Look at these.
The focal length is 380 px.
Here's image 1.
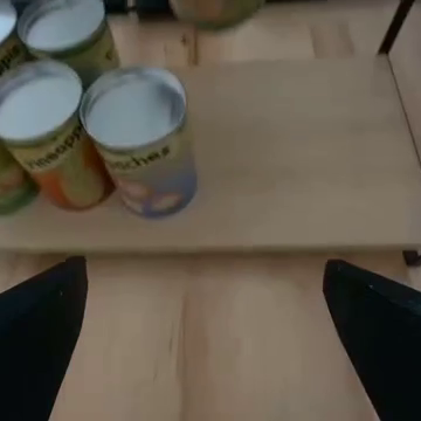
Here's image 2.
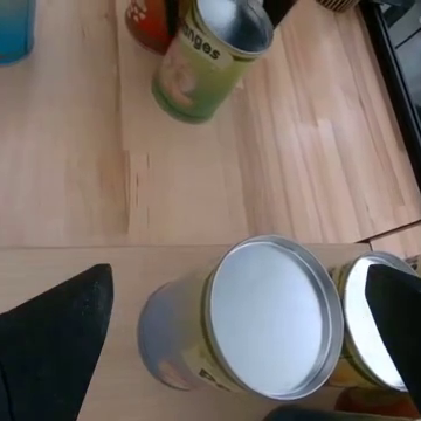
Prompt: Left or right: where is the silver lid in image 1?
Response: left

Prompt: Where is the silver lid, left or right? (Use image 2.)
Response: right

